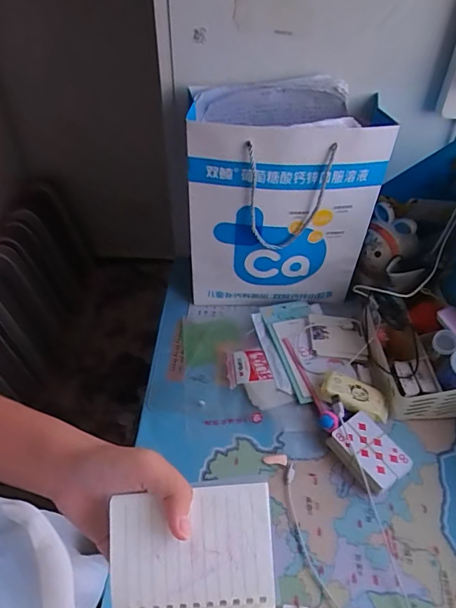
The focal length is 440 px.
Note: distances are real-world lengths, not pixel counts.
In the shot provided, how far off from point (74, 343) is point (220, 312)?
0.89 meters

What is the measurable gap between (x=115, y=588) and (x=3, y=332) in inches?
41.45

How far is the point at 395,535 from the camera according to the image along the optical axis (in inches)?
20.37

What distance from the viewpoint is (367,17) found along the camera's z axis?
1.855 feet

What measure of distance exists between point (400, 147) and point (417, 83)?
0.23m

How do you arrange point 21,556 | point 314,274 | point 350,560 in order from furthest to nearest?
point 314,274 → point 350,560 → point 21,556

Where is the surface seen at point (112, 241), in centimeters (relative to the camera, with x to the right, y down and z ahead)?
(-43.9, -23.8, 168.1)

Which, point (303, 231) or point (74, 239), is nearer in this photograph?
point (303, 231)

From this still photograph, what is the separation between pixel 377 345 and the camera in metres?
0.64

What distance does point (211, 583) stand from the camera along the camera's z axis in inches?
11.04

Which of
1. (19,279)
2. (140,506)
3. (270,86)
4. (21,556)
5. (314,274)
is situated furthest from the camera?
(19,279)

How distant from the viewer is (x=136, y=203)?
152.1 cm

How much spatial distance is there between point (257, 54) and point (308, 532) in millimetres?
647

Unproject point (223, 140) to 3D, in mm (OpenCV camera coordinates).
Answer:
(-6, -196, 529)

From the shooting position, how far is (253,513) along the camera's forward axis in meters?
0.29

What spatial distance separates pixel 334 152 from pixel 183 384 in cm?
37.5

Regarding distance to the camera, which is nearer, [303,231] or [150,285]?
[303,231]

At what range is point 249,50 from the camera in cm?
65.1

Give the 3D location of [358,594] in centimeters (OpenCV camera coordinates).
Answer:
(14.1, 31.4, 47.8)

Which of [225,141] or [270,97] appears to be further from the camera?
[270,97]

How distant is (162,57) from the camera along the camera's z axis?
58.2cm

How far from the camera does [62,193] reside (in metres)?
1.50

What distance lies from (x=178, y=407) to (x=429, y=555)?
352mm
